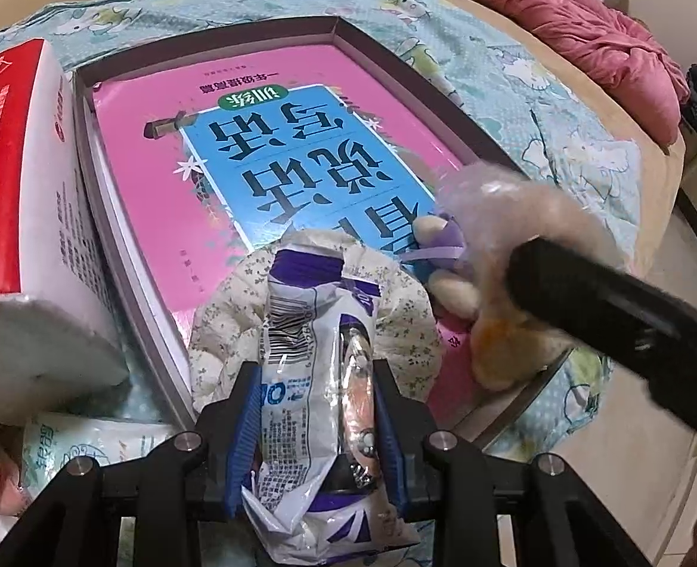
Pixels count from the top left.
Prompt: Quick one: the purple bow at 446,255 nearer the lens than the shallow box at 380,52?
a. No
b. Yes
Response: b

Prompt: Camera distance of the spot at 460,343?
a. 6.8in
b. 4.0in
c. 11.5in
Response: a

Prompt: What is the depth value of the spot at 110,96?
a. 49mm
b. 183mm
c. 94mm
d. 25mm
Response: b

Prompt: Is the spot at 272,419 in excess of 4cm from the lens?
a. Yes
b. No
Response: a

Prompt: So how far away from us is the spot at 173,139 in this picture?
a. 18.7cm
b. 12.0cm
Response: a

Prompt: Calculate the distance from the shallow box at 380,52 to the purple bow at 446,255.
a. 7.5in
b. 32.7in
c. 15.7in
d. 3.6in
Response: a

